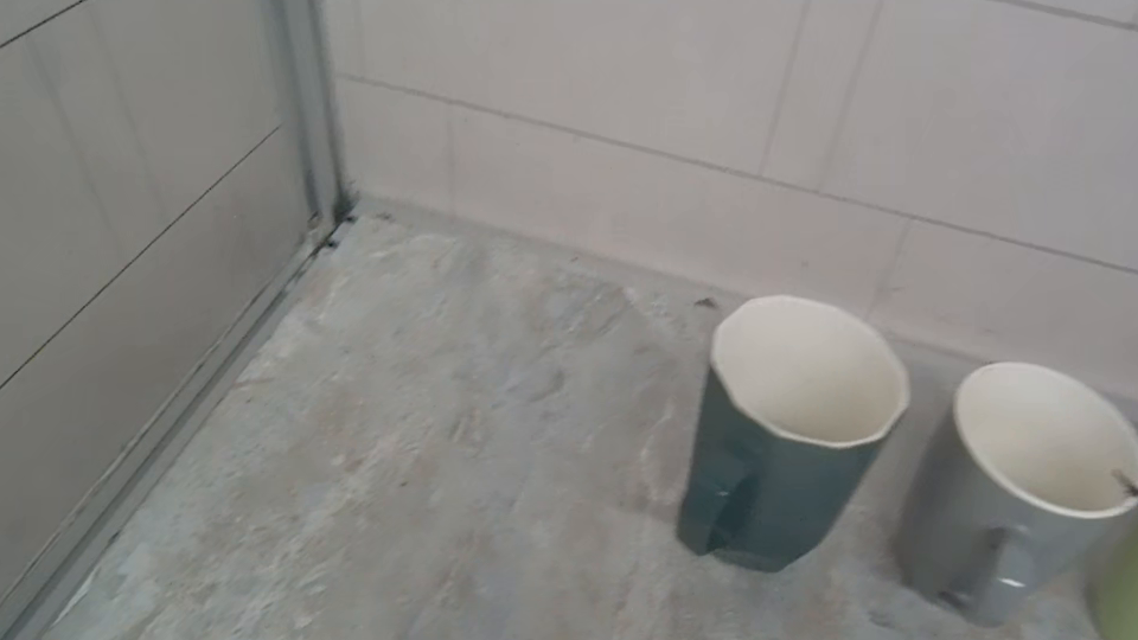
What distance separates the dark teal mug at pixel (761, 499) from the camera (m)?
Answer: 0.350m
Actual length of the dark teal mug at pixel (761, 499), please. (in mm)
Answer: 123mm
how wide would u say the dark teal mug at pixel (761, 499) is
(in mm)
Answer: 77mm
